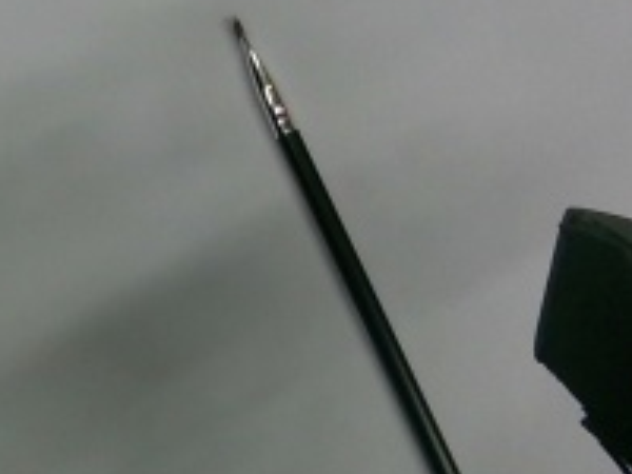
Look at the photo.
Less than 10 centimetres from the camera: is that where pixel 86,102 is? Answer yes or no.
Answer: No.
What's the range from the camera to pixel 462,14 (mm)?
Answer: Looks like 196 millimetres.
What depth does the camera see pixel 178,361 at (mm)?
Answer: It's roughly 173 millimetres from the lens.
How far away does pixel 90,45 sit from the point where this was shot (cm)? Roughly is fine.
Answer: The camera is 18 centimetres from pixel 90,45.
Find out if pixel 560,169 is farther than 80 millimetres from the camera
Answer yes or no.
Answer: Yes.
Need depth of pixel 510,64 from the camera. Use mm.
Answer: I'd estimate 195 millimetres.
